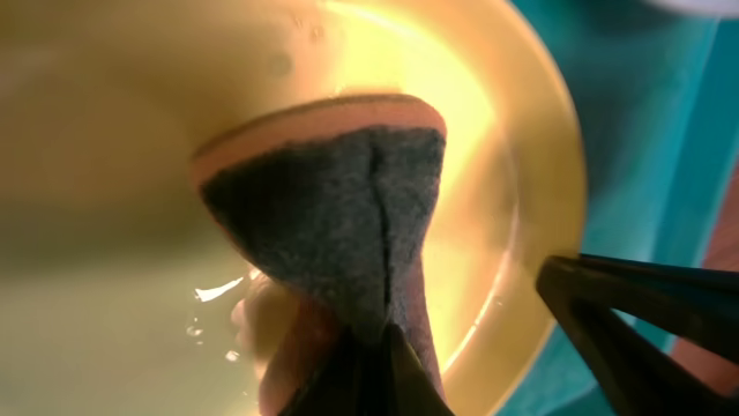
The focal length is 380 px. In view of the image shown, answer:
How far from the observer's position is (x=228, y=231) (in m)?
0.091

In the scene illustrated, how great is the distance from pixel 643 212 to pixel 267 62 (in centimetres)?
17.3

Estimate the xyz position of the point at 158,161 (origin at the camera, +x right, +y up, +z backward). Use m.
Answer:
(-0.049, 0.011, -0.086)

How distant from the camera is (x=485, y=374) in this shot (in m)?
0.157

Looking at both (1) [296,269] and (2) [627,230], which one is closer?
(1) [296,269]

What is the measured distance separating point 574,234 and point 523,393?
102mm

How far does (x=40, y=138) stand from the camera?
0.251ft

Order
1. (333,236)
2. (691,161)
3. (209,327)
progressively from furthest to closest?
1. (691,161)
2. (209,327)
3. (333,236)

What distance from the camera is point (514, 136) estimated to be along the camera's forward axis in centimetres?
12.3

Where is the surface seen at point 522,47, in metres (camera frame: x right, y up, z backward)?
(0.044, 0.047, -0.108)

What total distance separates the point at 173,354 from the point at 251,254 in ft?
0.147

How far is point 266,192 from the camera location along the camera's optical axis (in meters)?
0.084

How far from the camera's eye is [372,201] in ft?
0.282

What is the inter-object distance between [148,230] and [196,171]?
0.063 ft

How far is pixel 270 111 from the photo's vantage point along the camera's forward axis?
0.294ft

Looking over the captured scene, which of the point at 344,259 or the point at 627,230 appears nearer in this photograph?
the point at 344,259

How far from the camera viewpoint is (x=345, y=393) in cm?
6.0

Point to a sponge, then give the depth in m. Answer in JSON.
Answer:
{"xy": [335, 220], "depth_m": 0.084}
